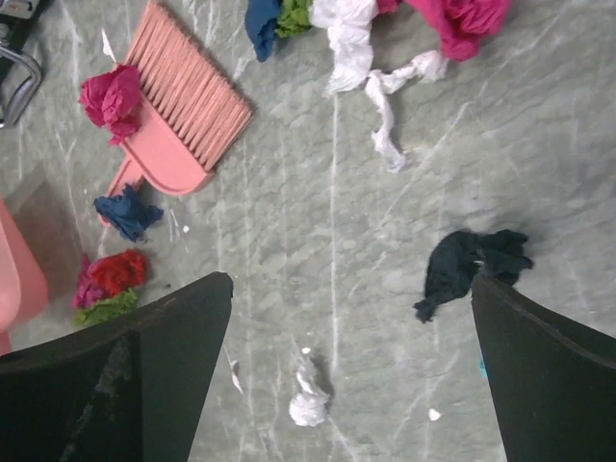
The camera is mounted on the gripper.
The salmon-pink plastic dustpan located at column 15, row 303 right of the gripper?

no

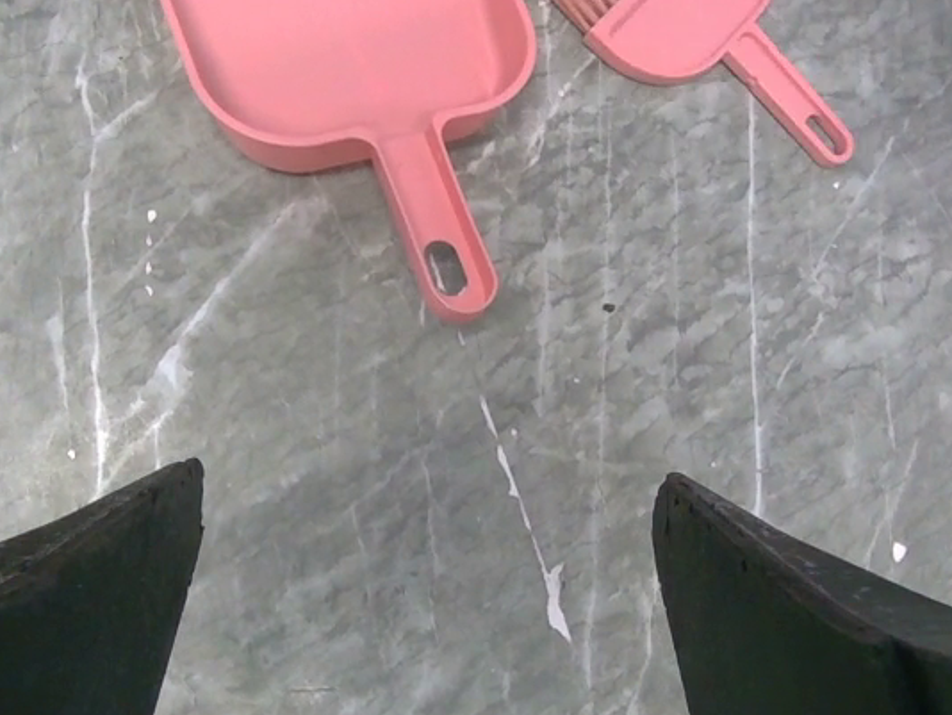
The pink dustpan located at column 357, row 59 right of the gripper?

no

